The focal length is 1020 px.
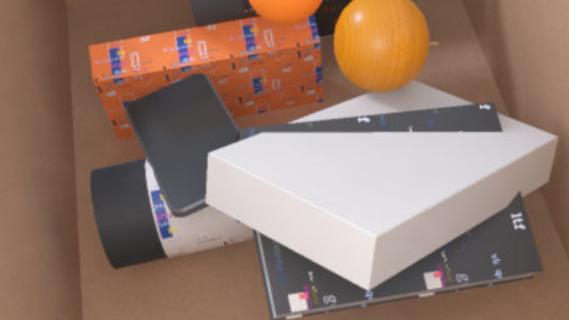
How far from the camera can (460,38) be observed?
937 millimetres

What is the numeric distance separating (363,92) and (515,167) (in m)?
0.28

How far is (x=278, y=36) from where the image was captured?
82.5cm

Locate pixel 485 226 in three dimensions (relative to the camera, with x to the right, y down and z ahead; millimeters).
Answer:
(130, 43, 652)

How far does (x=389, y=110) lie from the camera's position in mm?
699

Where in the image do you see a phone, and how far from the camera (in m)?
[182,137], 0.755 m

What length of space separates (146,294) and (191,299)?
3.5 cm

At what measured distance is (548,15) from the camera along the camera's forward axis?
71.2 cm

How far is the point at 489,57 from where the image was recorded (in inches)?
35.61

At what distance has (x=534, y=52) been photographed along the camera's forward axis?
29.98 inches

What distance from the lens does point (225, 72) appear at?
2.738 feet

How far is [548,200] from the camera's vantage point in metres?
0.80

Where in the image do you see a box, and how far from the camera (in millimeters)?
(376, 184), 598 millimeters

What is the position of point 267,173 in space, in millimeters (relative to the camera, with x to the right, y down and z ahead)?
(-10, 8, 600)

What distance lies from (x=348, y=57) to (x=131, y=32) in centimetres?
34.5
